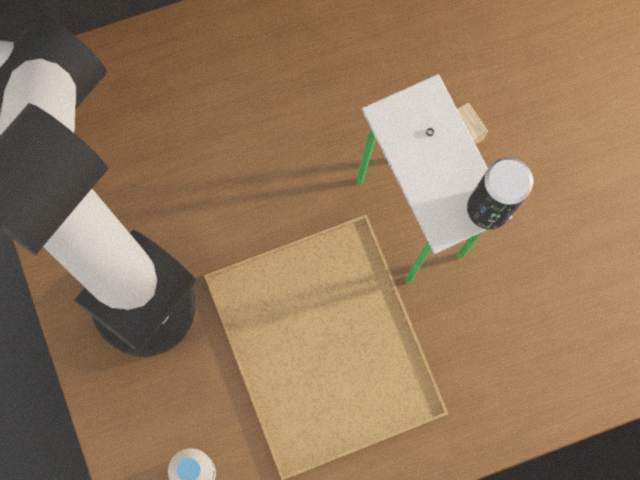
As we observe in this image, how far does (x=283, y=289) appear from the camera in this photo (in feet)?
5.76

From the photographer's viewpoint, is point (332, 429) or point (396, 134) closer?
point (396, 134)

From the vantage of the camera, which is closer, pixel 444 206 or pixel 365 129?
pixel 444 206

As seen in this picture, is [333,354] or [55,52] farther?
[333,354]

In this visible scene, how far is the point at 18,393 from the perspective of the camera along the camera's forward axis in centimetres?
259.7

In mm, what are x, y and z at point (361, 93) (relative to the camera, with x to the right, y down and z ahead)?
(60, -214, 1827)

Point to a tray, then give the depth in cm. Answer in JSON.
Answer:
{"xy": [325, 346], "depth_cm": 174.2}

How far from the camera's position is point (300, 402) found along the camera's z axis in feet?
5.66

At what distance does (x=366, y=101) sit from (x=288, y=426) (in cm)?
48.3

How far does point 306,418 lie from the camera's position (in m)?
1.72

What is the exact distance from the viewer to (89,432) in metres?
1.71

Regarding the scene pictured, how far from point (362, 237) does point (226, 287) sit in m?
0.20

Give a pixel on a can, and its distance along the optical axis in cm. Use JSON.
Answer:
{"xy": [499, 193], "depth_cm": 136.2}

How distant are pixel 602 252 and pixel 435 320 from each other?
0.26 meters

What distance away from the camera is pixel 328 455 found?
171.0 centimetres

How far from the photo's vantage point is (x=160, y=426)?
5.615ft

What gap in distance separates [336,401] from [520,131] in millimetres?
476

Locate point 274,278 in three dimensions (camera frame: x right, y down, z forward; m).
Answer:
(-0.064, 0.054, 1.759)

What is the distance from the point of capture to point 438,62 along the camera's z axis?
1842 millimetres
